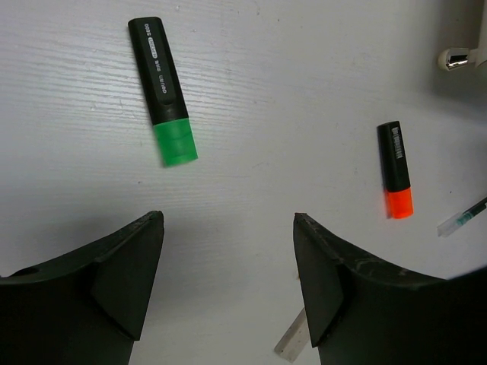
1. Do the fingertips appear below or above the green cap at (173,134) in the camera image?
below
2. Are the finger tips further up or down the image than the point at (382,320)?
up
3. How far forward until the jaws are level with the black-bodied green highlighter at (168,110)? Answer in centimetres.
around 9.6 cm
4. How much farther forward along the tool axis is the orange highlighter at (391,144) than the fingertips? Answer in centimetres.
around 14.8 cm
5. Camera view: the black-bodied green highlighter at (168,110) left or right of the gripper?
left
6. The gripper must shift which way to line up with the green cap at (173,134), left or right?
left
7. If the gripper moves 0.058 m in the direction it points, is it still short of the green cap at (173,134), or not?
yep
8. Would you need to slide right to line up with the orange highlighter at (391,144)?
yep
